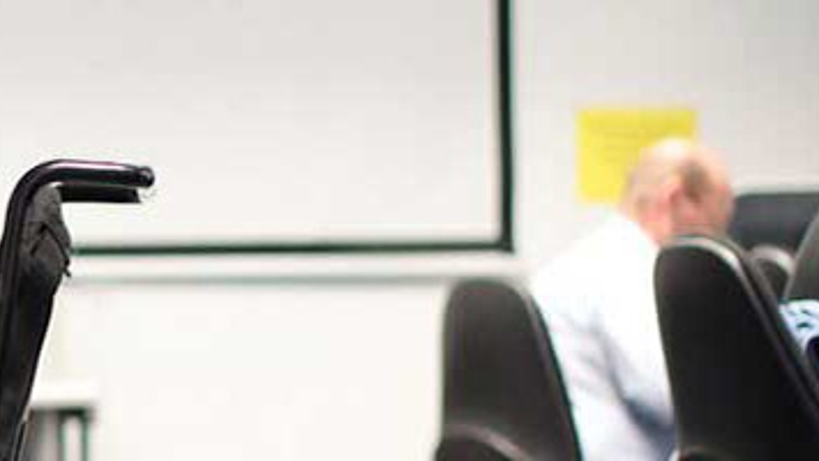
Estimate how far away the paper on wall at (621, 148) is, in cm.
579.7
